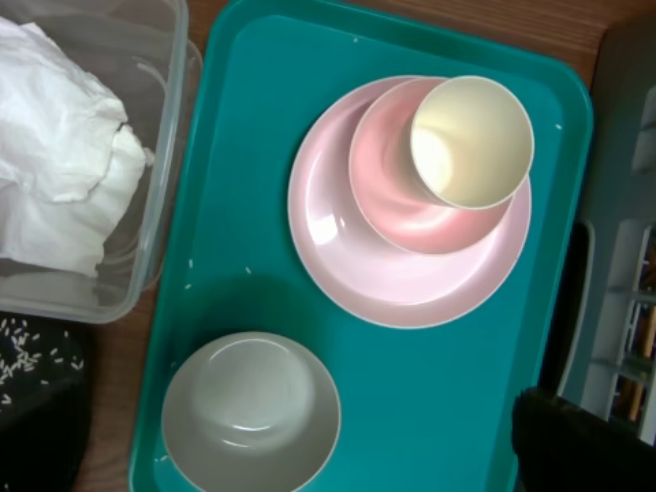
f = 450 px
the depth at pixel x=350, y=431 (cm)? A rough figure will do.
Maybe 35 centimetres.
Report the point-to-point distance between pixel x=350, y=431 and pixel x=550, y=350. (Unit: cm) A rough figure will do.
They're about 17 centimetres apart.
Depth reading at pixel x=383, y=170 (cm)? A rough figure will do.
Pixel x=383, y=170 sits about 33 centimetres away.
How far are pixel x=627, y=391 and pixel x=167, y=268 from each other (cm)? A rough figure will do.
I get 33 centimetres.
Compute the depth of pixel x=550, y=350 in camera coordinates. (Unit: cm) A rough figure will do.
That's 37 centimetres.
